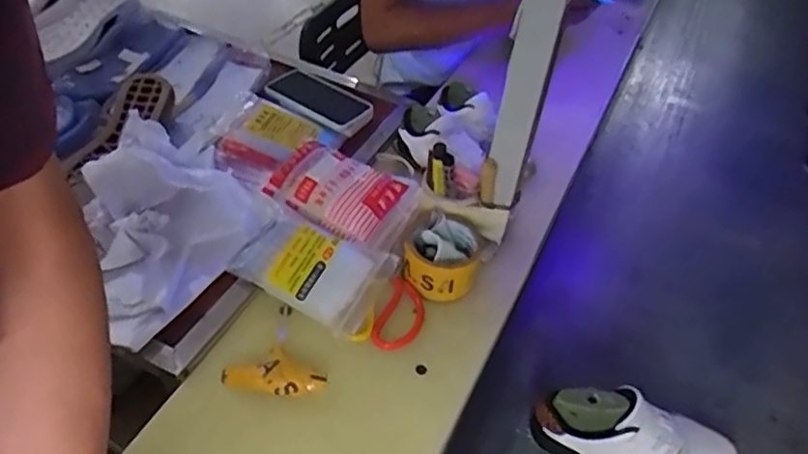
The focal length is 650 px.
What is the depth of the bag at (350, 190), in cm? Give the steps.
Edge pixels: (276, 168), (408, 220)
Physical span ~ 17.8 cm
Span in pixels = sqrt((408 - 276)**2 + (220 - 168)**2) = 142 px
Distance = focal length * physical span / span in pixels = 650 * 17.8 / 142 = 81.5 cm
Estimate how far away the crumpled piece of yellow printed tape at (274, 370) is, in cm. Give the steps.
Edge pixels: (224, 367), (325, 385)
Physical span ~ 10.6 cm
Span in pixels = sqrt((325 - 224)**2 + (385 - 367)**2) = 103 px
Distance = focal length * physical span / span in pixels = 650 * 10.6 / 103 = 66.9 cm
